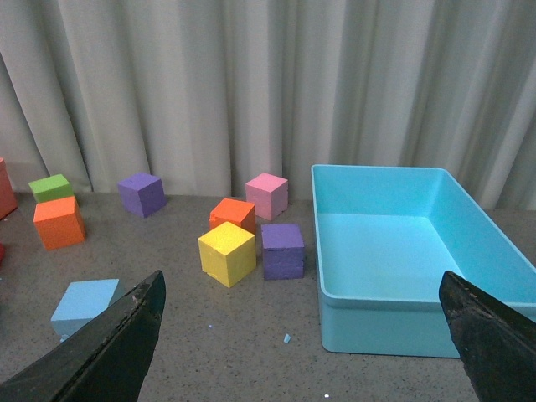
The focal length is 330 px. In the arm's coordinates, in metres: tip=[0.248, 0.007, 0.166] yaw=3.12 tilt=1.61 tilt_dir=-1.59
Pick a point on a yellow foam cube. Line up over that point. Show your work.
Yellow foam cube: pixel (228, 253)
Spot straight below the gripper: below the picture
Gap right in the picture ≈ -0.069 m
Gap up in the picture ≈ 0.287 m
Picture right, in the arm's axes = (cos(yaw), sin(yaw)) = (cos(3.12), sin(3.12)) = (-1.000, 0.022)
Picture up, in the arm's axes = (-sin(yaw), cos(yaw)) = (-0.022, -1.000)
Move = gap right × picture right + gap up × picture up = -0.069 × (-1.000, 0.022) + 0.287 × (-0.022, -1.000) = (0.063, -0.289) m
Goal = tip + move = (0.248, 0.007) + (0.063, -0.289) = (0.311, -0.282) m
Distance to move = √(0.063² + (-0.289)²) = 0.296 m
Already lined up (within 0.02 m)? 0.296 ≥ 0.02, so no
